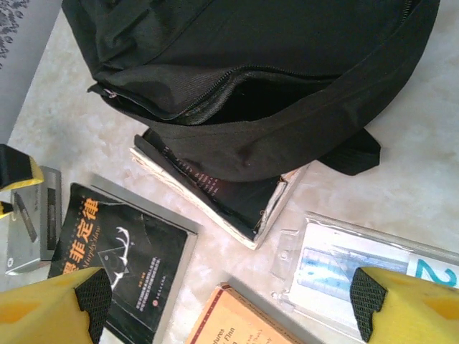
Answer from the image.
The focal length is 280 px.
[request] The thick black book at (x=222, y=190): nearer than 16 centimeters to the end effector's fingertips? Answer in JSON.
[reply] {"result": false}
